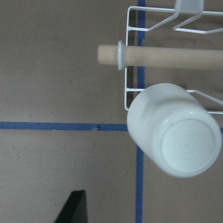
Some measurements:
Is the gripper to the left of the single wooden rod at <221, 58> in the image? yes
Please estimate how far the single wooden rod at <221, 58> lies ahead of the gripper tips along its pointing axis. 31 millimeters in the pointing direction.
